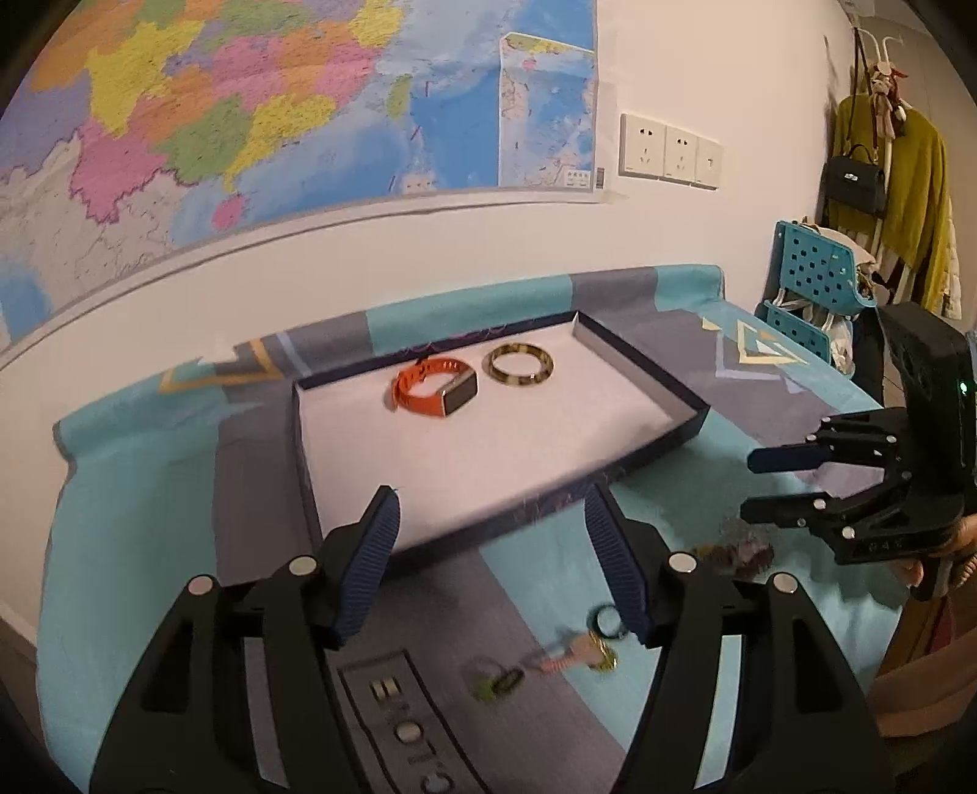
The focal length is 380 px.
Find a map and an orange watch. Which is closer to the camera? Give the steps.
Map: at (378, 120), depth ≈ 27.1 cm
Orange watch: at (459, 389), depth ≈ 29.9 cm
Compare the depths: 27.1 < 29.9
Closer: map
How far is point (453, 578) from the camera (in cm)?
19.4
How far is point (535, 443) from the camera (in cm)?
27.9
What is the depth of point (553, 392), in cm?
32.9
